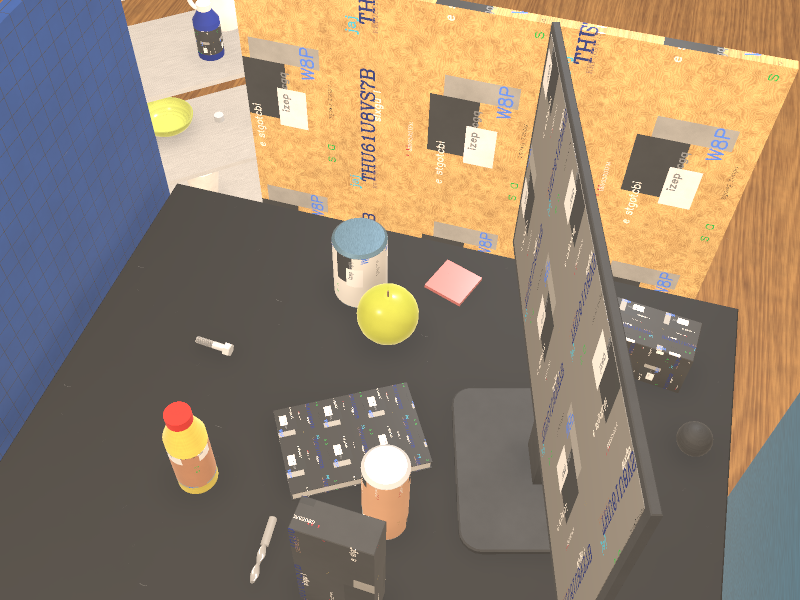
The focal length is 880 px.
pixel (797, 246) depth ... 88.8 inches
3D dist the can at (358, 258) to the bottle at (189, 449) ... 12.9 inches
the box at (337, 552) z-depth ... 32.9 inches
